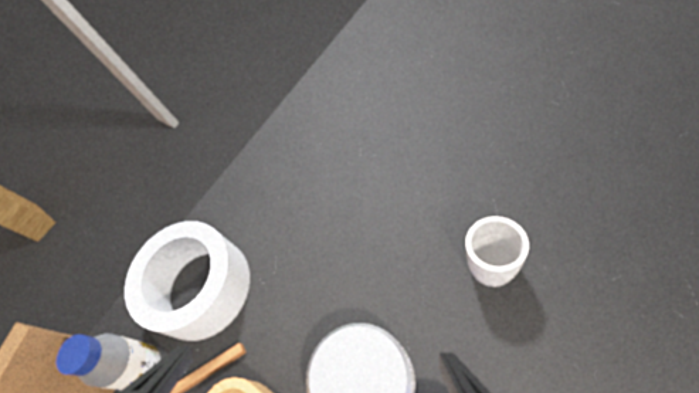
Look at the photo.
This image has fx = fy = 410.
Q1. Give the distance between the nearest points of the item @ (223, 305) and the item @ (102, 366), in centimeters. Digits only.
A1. 1.5

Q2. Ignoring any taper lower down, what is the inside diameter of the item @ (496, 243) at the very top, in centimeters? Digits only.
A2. 4.0

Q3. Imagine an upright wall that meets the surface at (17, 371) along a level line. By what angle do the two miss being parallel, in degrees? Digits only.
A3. 0

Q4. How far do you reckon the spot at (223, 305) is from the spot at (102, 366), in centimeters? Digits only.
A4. 10.5

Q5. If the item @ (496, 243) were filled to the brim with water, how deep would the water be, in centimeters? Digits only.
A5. 4.7

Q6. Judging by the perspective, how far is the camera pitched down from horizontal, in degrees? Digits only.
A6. 58

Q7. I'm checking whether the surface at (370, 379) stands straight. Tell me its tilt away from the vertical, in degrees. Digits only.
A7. 90

